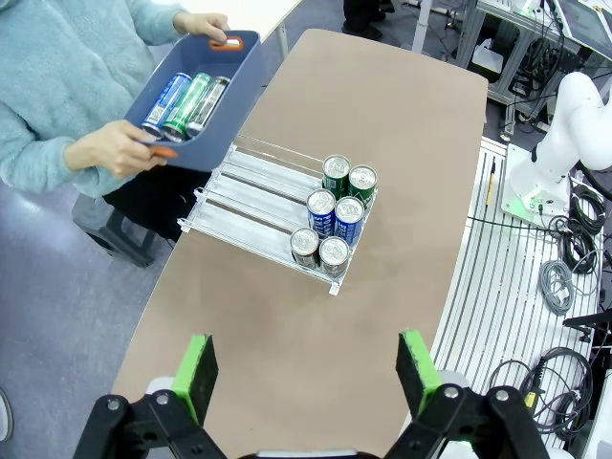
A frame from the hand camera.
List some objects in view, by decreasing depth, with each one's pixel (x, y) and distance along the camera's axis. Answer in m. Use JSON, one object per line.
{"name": "gray plastic stool", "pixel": [100, 221], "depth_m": 1.321}
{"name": "clear acrylic can rack", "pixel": [253, 201], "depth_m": 0.765}
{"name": "green soda can", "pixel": [336, 168], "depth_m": 0.627}
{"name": "green soda can", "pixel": [362, 179], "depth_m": 0.614}
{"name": "blue soda can", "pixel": [320, 203], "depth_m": 0.603}
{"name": "blue soda can", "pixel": [349, 210], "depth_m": 0.594}
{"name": "silver soda can", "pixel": [334, 251], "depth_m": 0.589}
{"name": "blue soda can", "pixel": [178, 85], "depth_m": 0.588}
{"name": "green soda can", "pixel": [174, 128], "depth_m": 0.551}

